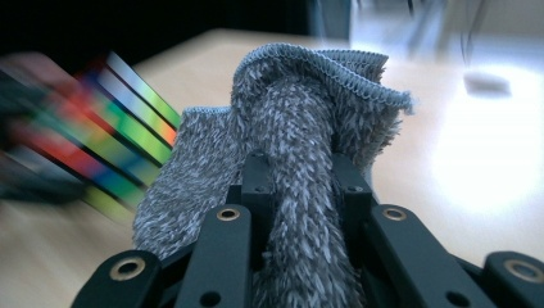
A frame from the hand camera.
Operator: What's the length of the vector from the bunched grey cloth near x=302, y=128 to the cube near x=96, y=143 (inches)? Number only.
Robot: 6.4
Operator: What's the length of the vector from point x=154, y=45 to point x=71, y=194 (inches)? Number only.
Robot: 45.3
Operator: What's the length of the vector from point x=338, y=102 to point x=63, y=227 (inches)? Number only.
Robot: 11.0
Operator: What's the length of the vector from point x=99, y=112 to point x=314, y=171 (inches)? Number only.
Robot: 6.7
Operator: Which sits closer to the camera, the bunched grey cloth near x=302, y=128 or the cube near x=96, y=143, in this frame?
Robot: bunched grey cloth
